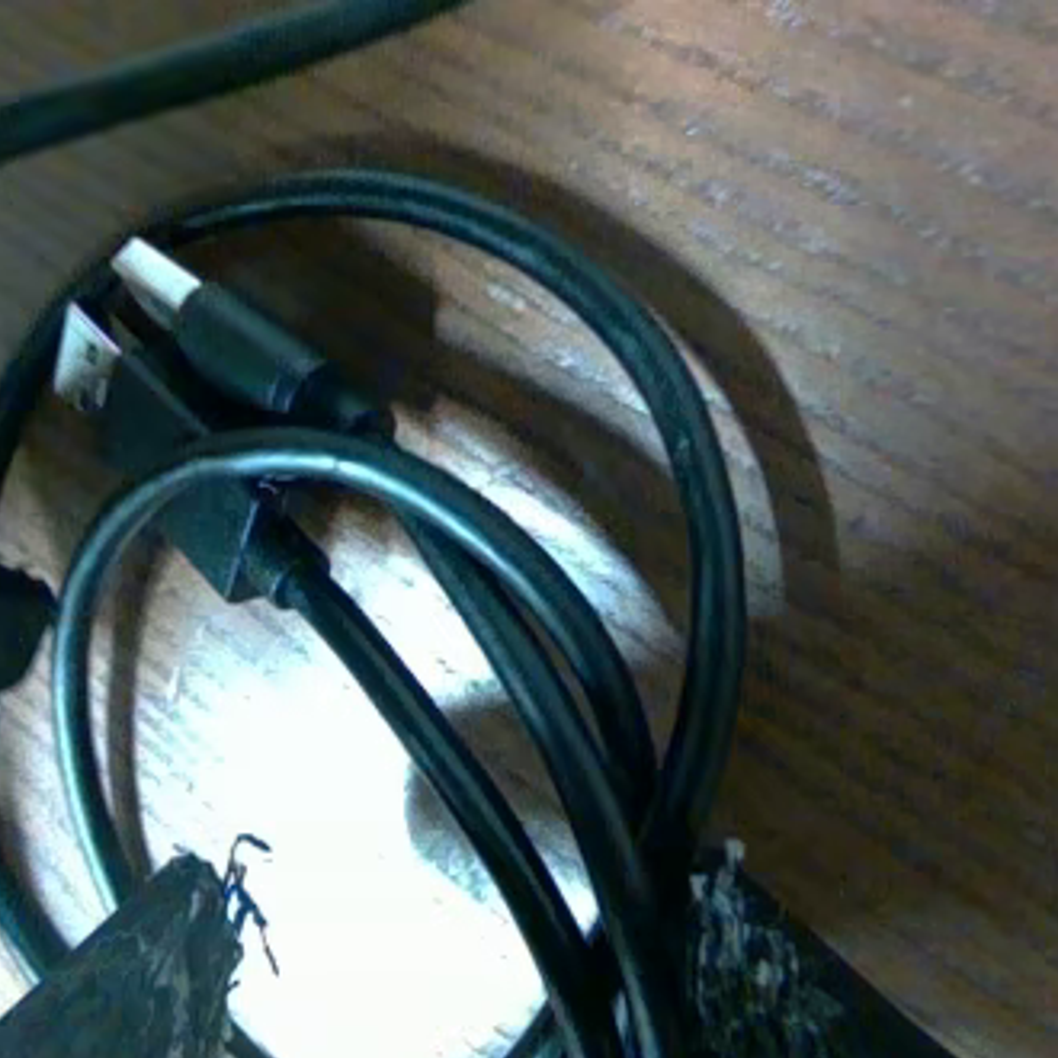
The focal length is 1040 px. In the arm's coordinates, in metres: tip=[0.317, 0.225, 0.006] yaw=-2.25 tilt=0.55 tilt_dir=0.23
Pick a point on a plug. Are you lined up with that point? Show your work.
Plug: pixel (248, 354)
Where the gripper would land: (491, 885)
Offset right in the image ≈ -0.019 m
Offset up in the image ≈ 0.054 m
Image right, in the arm's axes = (cos(yaw), sin(yaw)) = (cos(-2.25), sin(-2.25)) = (-0.628, -0.778)
Image up, in the arm's axes = (-sin(yaw), cos(yaw)) = (0.778, -0.628)
Move = offset right · image right + offset up · image up = -0.019 · (-0.628, -0.778) + 0.054 · (0.778, -0.628) = (0.054, -0.019) m
Goal = tip + move = (0.317, 0.225) + (0.054, -0.019) = (0.371, 0.206) m
Length of the move = √(0.054² + (-0.019)²) = 0.057 m
Lined up (within 0.02 m)? 0.057 ≥ 0.02, so no
